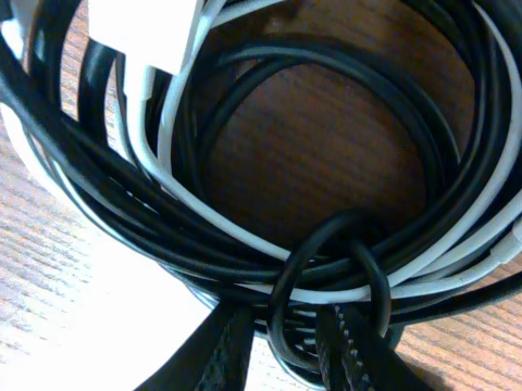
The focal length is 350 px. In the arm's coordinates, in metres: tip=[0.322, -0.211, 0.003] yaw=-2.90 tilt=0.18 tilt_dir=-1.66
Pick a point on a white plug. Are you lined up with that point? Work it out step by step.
White plug: pixel (145, 27)
Spot straight below the gripper: (282, 320)
Offset right in the image ~ -0.025 m
Offset up in the image ~ 0.070 m
Image right, in the arm's axes = (cos(yaw), sin(yaw)) = (cos(-2.90), sin(-2.90)) = (-0.971, -0.239)
Image up, in the arm's axes = (-sin(yaw), cos(yaw)) = (0.239, -0.971)
Move = offset right * image right + offset up * image up = -0.025 * (-0.971, -0.239) + 0.070 * (0.239, -0.971) = (0.041, -0.062) m
New position = tip + move = (0.322, -0.211) + (0.041, -0.062) = (0.363, -0.273) m
Distance to move = sqrt(0.041**2 + (-0.062)**2) = 0.074 m
Lined up (within 0.02 m)? 0.074 >= 0.02, so no
